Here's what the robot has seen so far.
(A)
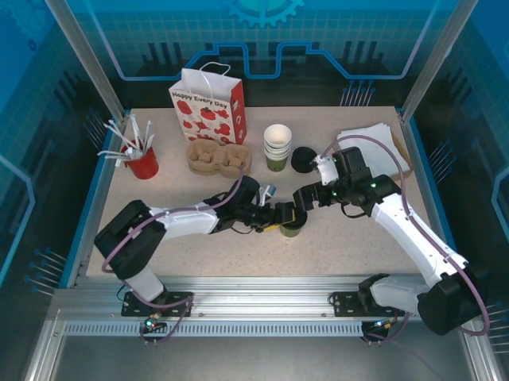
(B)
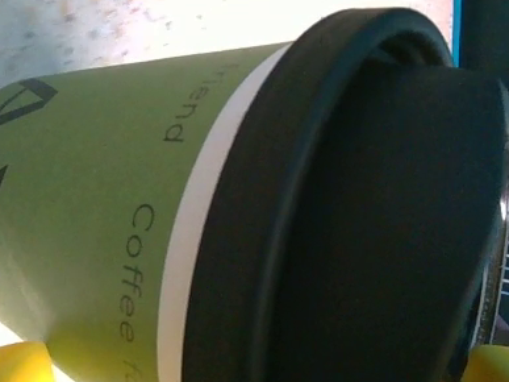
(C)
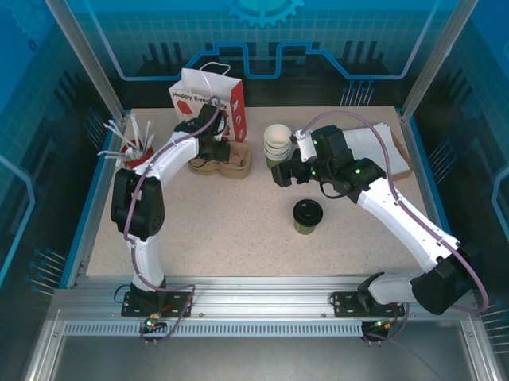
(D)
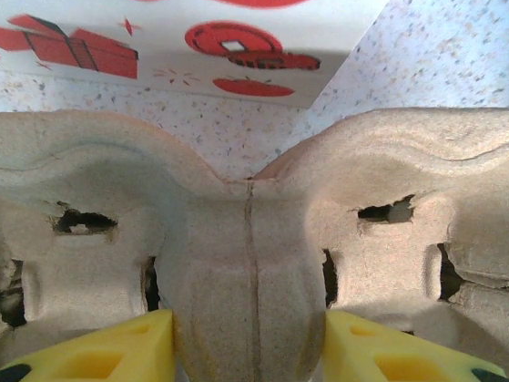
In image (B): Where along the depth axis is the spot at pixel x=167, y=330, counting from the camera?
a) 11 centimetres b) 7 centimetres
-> b
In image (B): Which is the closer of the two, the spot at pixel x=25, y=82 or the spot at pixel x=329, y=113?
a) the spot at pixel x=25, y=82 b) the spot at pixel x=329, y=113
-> b
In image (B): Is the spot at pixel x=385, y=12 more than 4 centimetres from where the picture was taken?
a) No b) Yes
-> b
